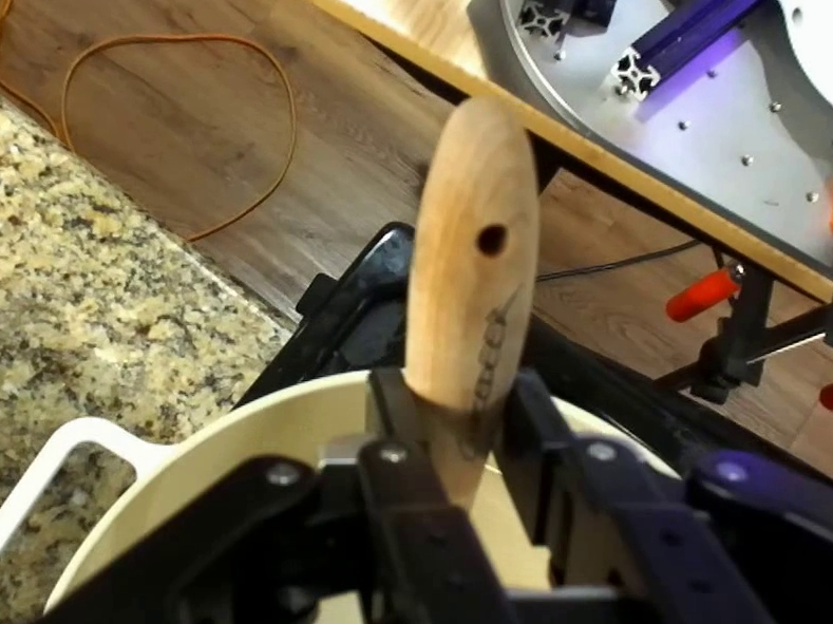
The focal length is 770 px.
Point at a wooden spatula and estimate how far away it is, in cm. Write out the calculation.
Pixel: (472, 254)
Opposite edges: (407, 292), (531, 310)
Size in pixels = √((531 − 407)² + (310 − 292)²) = 125 px
Actual size ≈ 2.3 cm
Depth = focal length × actual size ÷ size in pixels = 770 × 2.3 ÷ 125 = 14.2 cm
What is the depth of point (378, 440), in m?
0.134
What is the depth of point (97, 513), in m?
0.407
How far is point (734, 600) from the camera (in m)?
0.085
